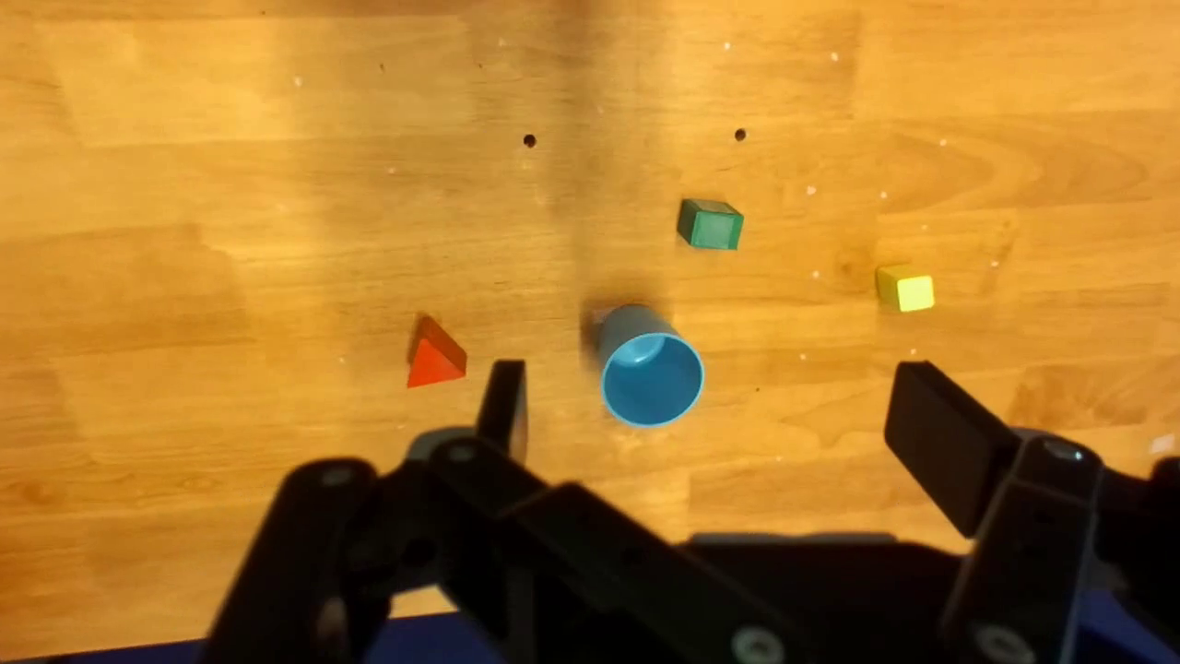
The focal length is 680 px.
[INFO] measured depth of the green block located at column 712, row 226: 0.526m
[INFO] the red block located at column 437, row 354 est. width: 0.049m
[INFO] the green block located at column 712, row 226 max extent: 0.054m
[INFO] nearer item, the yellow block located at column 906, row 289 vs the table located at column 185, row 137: The table
